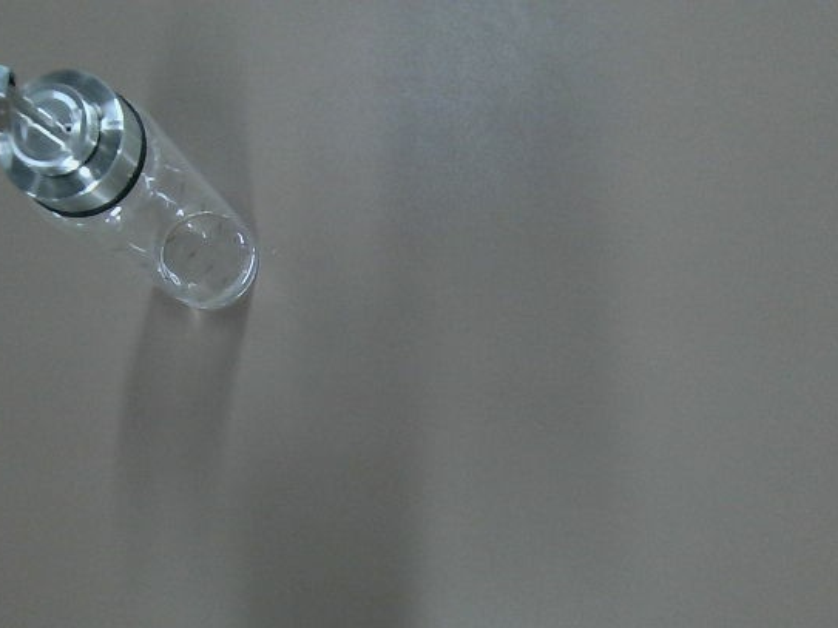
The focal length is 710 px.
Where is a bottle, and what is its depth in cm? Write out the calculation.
Pixel: (104, 173)
Edges: (52, 220), (152, 121)
Size in pixels = sqrt((152 - 52)^2 + (220 - 121)^2) = 141 px
Real size ≈ 5.5 cm
Distance from the camera = focal length * real size / size in pixels = 710 * 5.5 / 141 = 27.7 cm
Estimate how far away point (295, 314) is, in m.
0.418
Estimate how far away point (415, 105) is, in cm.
42.6
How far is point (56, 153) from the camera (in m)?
0.258
